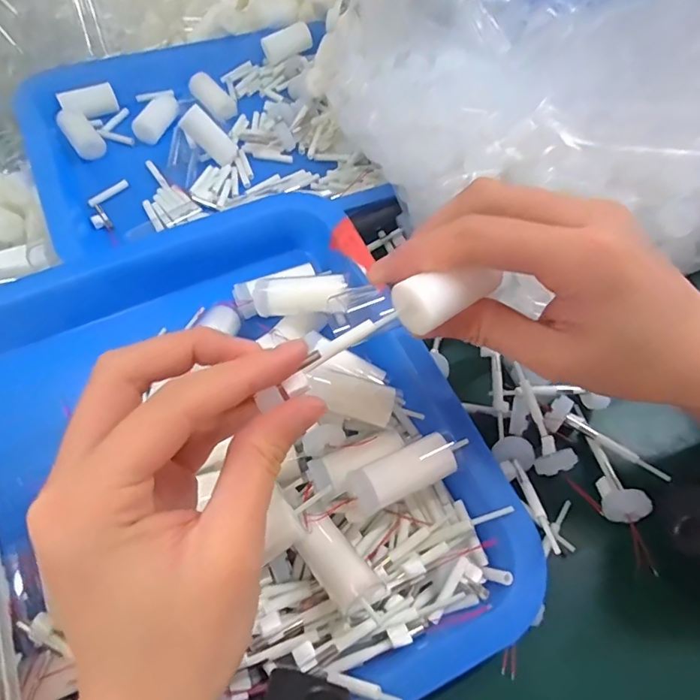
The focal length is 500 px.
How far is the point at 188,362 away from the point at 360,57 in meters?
0.316

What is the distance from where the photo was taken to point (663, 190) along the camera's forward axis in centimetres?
26.3

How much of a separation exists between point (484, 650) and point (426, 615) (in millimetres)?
26

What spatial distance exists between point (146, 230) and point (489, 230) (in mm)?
249

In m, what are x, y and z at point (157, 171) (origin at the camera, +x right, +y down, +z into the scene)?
(-0.140, -0.130, 0.362)

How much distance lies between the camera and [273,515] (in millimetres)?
200

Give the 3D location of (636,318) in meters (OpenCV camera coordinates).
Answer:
(0.097, -0.011, 0.168)

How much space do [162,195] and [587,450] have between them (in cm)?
31.7

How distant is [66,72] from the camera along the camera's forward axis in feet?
1.263

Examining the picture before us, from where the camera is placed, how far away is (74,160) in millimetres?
364

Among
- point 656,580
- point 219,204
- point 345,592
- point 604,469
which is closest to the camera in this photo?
point 345,592

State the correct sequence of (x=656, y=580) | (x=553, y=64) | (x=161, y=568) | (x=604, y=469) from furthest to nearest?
1. (x=553, y=64)
2. (x=604, y=469)
3. (x=656, y=580)
4. (x=161, y=568)

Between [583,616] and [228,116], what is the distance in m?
0.407

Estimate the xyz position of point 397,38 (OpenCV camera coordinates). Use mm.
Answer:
(36, -233, 371)

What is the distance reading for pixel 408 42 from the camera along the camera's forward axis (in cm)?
37.0

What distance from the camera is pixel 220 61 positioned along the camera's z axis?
430mm

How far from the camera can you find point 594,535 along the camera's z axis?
24.4 cm

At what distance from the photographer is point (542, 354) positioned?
0.185 metres

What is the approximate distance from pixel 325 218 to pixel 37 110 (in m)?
0.240

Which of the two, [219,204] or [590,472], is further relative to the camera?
[219,204]

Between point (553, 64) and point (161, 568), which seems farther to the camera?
point (553, 64)

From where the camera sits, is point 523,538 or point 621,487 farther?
point 621,487

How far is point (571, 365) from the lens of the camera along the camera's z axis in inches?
7.19
